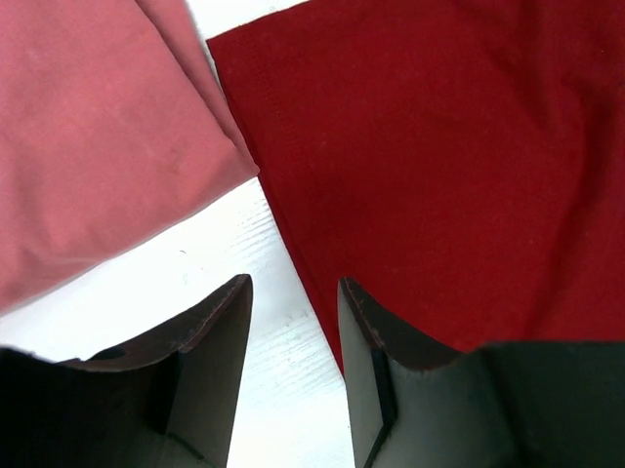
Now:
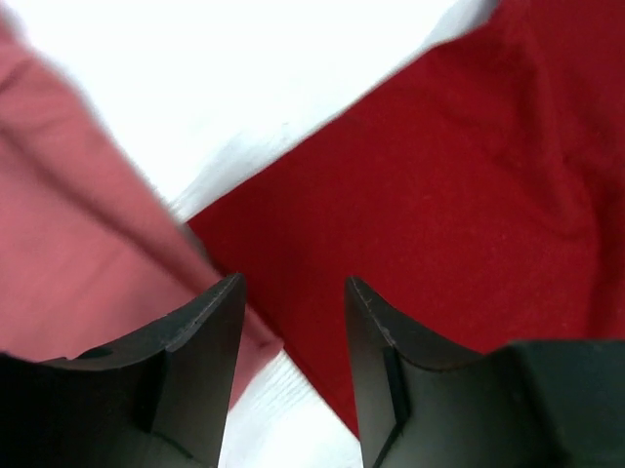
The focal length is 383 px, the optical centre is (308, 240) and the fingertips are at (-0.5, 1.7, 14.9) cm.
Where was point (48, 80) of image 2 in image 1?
out of view
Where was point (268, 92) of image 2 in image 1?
out of view
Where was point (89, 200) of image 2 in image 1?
out of view
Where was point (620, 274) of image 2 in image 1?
[598, 201]
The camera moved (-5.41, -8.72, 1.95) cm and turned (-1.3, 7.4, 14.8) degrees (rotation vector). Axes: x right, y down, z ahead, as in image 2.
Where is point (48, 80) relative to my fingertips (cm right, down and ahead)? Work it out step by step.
Same point in image 1: out of view, so can't triangulate
Depth by eye ≈ 15.7 cm
Right of the camera ≈ -10.8 cm
Down from the camera ≈ -6.7 cm
Offset = (right, down, depth) - fingertips = (-10.8, -6.7, 15.7) - (-0.5, 1.7, 14.9) = (-10.3, -8.4, 0.8) cm
Between the fingers? no
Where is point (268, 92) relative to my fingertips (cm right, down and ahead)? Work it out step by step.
Same point in image 1: out of view, so can't triangulate
Depth by eye ≈ 17.9 cm
Right of the camera = (x - centre x) × depth / focal length = (268 - 308) × 17.9 / 383 = -1.9 cm
Down from the camera = (y - centre y) × depth / focal length = (92 - 240) × 17.9 / 383 = -6.9 cm
Offset = (right, down, depth) - fingertips = (-1.9, -6.9, 17.9) - (-0.5, 1.7, 14.9) = (-1.4, -8.6, 3.0) cm
Between the fingers? no
